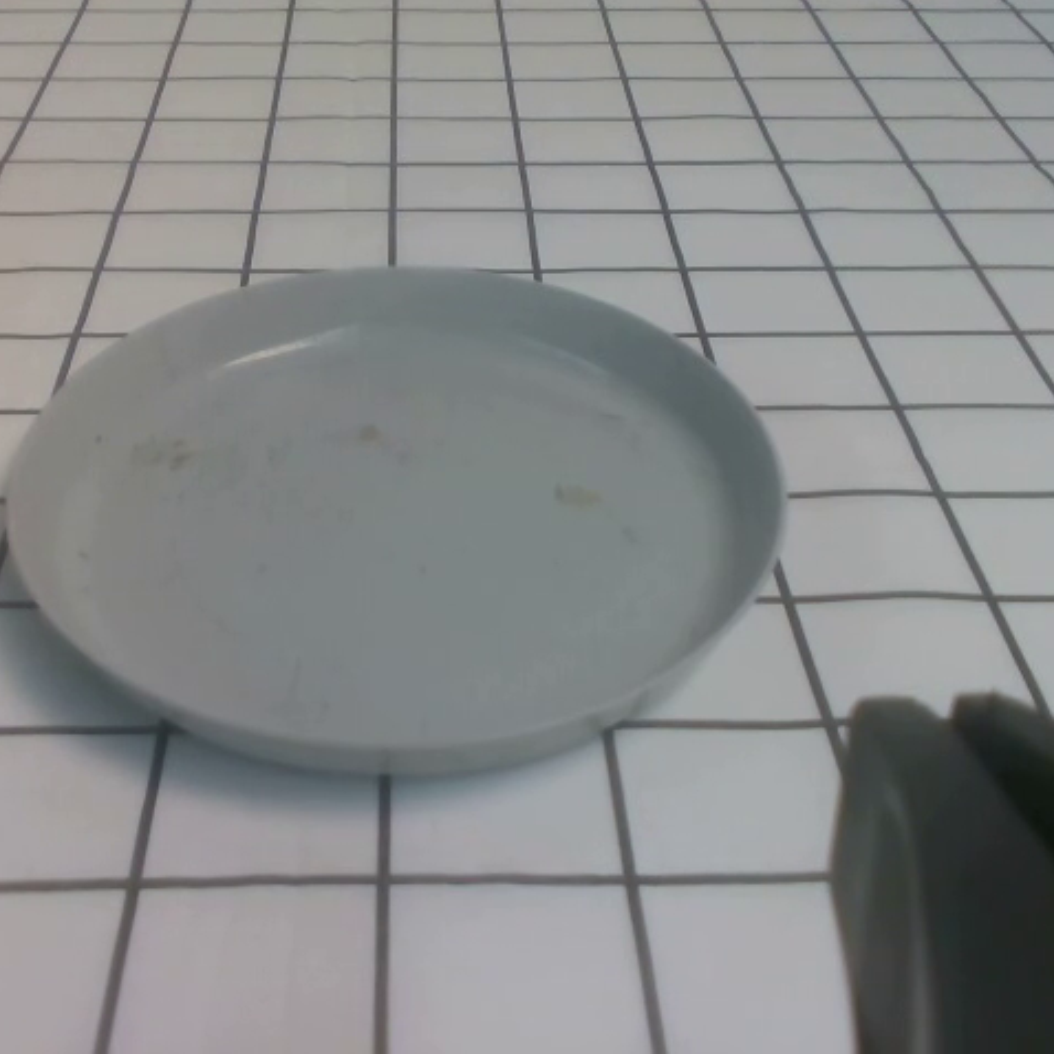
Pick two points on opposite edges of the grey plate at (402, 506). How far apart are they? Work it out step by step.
True size ≈ 19.0 cm
Edges: (7, 522), (783, 522)
Size in the image = 783 - 7 = 776 px
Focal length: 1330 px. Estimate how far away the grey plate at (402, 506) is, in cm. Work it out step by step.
Depth = focal length × true size / size in the image = 1330 × 19.0 / 776 = 32.6 cm
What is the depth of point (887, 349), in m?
0.42
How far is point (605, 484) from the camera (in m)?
0.36
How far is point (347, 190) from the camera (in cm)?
50.2
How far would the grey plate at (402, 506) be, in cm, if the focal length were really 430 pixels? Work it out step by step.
Depth = focal length × true size / size in the image = 430 × 19.0 / 776 = 10.5 cm
